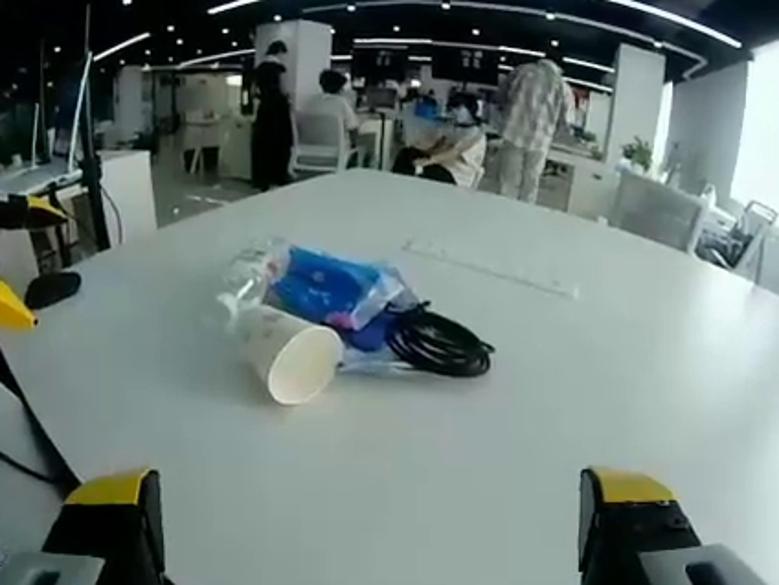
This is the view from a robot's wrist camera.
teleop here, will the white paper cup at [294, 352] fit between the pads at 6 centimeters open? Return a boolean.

false

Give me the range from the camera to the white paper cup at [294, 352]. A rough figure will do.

31 centimeters

